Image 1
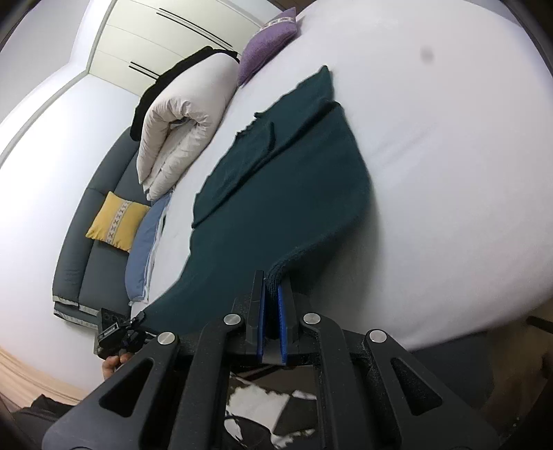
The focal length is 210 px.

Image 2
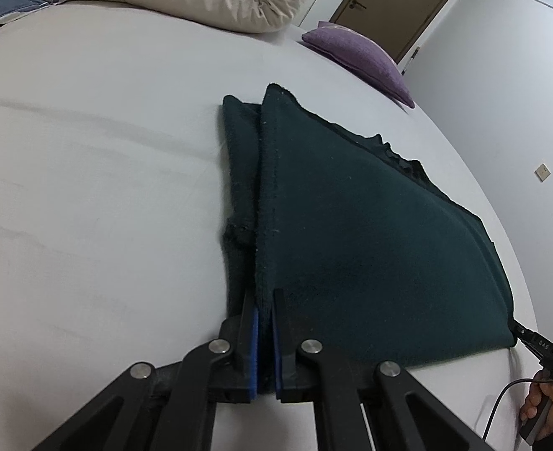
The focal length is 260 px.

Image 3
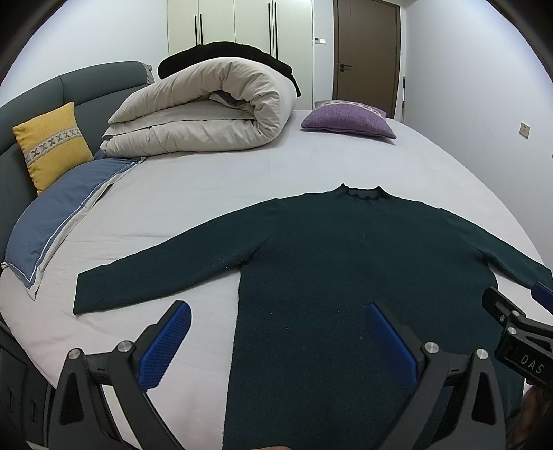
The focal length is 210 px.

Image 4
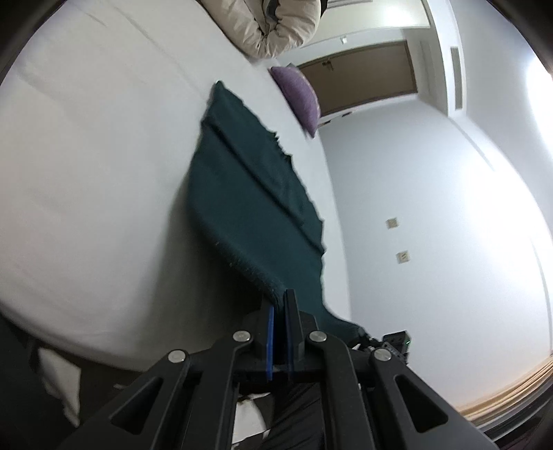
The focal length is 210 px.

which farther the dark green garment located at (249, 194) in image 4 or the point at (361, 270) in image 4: The point at (361, 270) in image 4.
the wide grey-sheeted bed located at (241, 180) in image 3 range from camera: 520 mm.
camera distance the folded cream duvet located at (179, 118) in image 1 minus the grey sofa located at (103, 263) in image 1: -323 mm.
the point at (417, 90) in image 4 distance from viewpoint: 2032 mm.
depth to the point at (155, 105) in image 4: 189 mm.
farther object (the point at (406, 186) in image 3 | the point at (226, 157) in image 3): The point at (226, 157) in image 3.
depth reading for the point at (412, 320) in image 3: 218 mm.
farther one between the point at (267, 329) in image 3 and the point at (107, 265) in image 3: The point at (107, 265) in image 3.
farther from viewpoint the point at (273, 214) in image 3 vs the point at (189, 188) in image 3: The point at (189, 188) in image 3.
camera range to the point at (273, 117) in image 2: 206 mm.
